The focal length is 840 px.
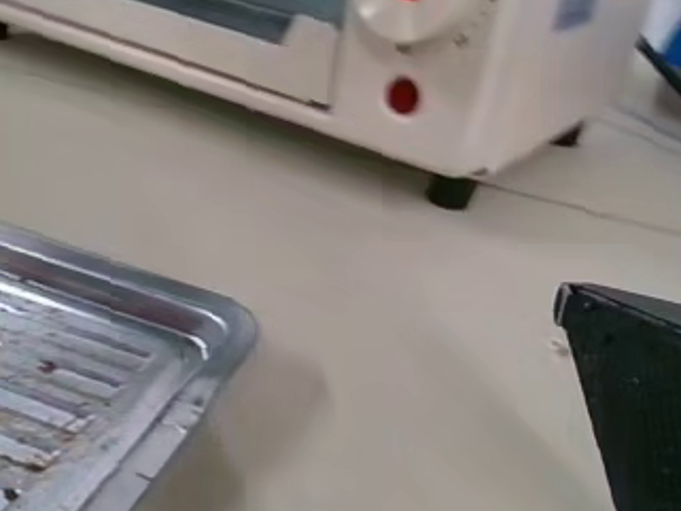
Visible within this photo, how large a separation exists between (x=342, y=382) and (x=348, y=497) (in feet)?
0.138

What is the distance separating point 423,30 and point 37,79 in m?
0.211

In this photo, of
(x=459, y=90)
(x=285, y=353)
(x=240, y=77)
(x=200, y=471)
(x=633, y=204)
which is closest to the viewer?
(x=200, y=471)

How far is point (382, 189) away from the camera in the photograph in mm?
344

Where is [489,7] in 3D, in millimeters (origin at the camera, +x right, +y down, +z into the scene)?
(47, -79, 274)

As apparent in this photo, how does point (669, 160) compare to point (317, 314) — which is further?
point (669, 160)

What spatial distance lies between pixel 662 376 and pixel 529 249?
23.5cm

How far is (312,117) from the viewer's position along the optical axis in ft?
1.046

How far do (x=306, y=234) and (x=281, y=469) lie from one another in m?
0.125

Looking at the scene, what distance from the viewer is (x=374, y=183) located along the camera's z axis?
0.347 m

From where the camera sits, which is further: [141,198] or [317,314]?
[141,198]

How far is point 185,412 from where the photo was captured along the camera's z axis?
0.573ft

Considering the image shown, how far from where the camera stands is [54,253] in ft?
0.721

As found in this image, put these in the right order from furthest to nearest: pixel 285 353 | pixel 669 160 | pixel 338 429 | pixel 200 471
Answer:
1. pixel 669 160
2. pixel 285 353
3. pixel 338 429
4. pixel 200 471

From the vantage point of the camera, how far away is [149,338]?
0.205 m

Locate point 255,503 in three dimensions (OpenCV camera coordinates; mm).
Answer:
(-18, 51, 171)

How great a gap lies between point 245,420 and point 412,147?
142 millimetres

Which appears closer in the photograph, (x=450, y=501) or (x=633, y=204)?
(x=450, y=501)

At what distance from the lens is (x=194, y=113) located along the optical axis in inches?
15.29

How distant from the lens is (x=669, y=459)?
0.082 m

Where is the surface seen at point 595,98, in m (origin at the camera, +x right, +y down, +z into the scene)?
(0.114, -0.071, 0.395)

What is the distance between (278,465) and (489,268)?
0.136m

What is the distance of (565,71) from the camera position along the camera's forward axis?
342mm
